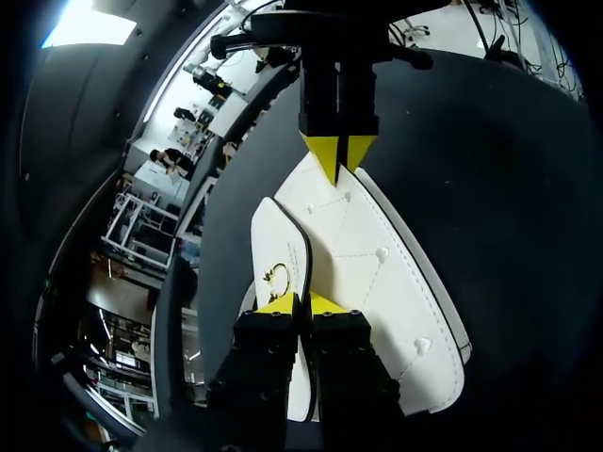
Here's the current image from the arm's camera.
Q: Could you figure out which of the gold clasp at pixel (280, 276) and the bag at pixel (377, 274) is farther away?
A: The gold clasp
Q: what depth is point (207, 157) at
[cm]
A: Around 166.2 cm
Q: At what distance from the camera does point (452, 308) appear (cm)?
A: Around 9.0 cm
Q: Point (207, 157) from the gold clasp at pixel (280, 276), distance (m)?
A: Around 1.868 m
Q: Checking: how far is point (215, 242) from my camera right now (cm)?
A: Around 47.3 cm
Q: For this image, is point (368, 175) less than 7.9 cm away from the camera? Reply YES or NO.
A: NO
